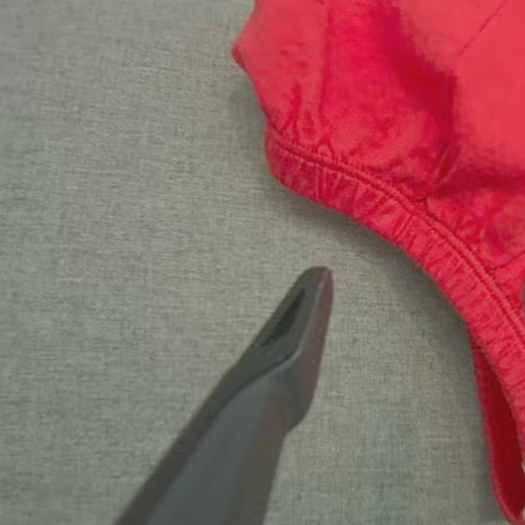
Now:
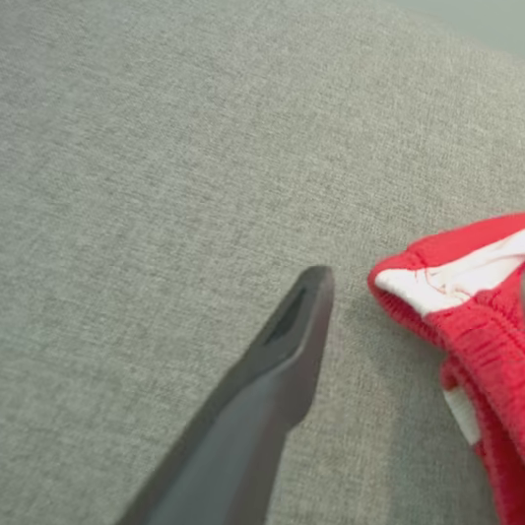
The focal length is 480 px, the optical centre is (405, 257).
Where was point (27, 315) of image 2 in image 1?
[57, 16]
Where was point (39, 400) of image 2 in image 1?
[85, 56]
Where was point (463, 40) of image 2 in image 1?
out of view
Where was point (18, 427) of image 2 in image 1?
[78, 70]
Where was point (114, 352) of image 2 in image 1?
[122, 30]
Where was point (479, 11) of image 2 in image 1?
out of view
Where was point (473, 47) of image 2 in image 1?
out of view
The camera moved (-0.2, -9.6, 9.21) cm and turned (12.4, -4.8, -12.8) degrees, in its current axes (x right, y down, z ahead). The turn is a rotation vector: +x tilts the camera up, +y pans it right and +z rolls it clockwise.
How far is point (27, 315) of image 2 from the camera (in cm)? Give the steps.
Same point in image 1: (57, 16)
Lens distortion: too large to triangulate
Estimated depth ~ 12.5 cm
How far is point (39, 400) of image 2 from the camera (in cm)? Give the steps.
Same point in image 1: (85, 56)
Lens distortion: too large to triangulate
Estimated depth ~ 11.6 cm
